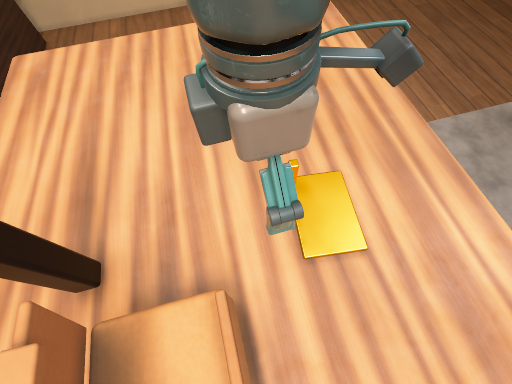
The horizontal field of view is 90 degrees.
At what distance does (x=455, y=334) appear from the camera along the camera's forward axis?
30.2cm

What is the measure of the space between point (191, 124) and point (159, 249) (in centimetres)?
23.5

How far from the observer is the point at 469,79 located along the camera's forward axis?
158.6 centimetres

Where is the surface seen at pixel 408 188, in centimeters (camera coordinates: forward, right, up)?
(39.6, 23.5, 0.5)

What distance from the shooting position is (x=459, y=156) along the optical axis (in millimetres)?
1315

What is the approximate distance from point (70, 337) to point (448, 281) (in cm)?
41.0

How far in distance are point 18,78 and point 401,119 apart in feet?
2.604

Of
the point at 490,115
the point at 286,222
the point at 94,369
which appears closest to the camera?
the point at 286,222

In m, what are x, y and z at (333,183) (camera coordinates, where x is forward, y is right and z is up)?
(0.396, 0.119, 0.013)

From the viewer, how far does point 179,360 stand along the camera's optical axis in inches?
8.81

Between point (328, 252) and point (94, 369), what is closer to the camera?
point (94, 369)

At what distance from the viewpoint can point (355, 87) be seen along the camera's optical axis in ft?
1.659

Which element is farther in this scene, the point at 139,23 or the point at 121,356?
the point at 139,23

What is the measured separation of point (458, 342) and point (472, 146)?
143.6 centimetres

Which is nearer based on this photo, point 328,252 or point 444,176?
point 328,252

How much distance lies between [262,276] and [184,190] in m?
0.181

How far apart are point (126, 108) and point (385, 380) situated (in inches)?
23.07

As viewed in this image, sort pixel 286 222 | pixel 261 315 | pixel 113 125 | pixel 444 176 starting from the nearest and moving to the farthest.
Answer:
pixel 286 222
pixel 261 315
pixel 444 176
pixel 113 125

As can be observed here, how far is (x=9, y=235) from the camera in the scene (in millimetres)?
225

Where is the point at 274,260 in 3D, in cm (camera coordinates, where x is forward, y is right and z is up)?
(35.1, 2.5, -9.4)

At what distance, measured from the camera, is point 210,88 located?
0.462 feet

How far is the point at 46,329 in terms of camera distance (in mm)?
151

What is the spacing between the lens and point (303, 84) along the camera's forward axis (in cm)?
13.6
